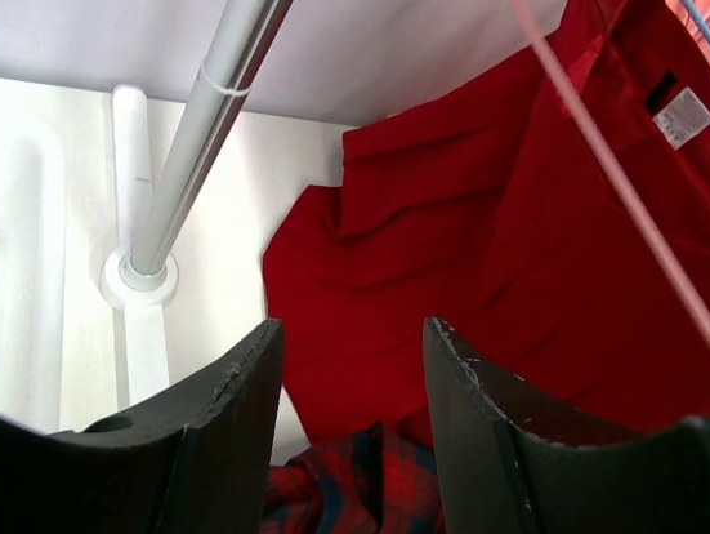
- From where this photo was taken, how far away is the skirt at x=458, y=244, in centimeters?
- 44.5 cm
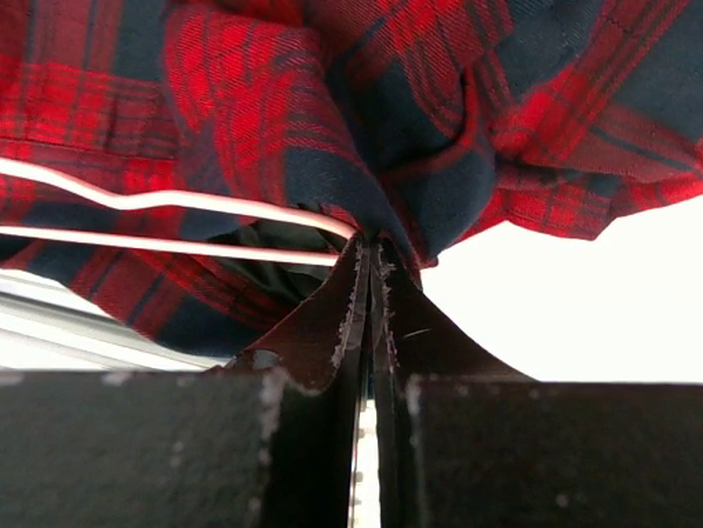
- From where this photo was taken, how far away is point x=518, y=491, in centimeters?
- 3.2 cm
